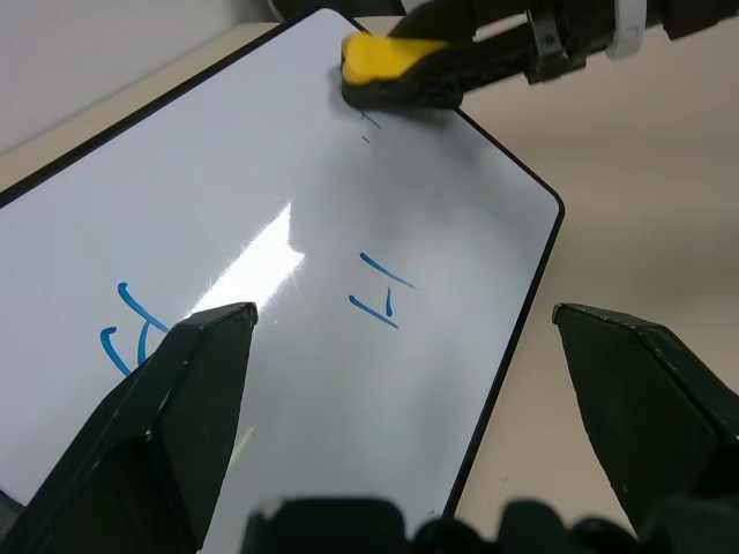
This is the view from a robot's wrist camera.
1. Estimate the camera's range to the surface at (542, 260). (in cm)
26.4 centimetres
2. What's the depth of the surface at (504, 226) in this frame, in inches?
10.3 inches
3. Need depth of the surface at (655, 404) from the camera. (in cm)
6.9 centimetres
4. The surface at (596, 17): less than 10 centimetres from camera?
No
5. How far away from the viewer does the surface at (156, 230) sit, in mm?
171 millimetres
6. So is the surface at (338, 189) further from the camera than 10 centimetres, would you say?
Yes
